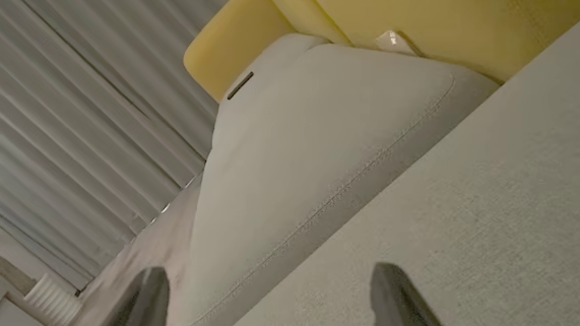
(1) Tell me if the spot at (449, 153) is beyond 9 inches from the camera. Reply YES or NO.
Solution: YES
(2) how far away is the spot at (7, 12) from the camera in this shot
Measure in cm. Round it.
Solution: 359 centimeters
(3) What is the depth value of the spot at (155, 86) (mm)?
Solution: 3837 millimeters
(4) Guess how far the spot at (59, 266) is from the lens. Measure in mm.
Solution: 4044 millimeters
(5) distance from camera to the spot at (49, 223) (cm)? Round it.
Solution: 395 centimeters
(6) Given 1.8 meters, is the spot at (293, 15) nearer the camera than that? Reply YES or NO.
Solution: NO
